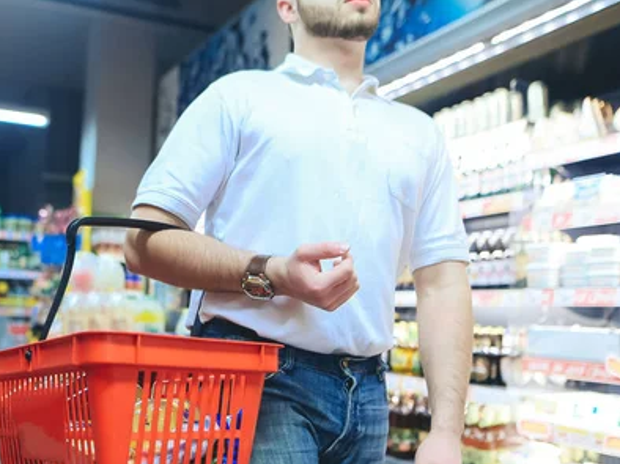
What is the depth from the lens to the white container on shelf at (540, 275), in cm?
299.1
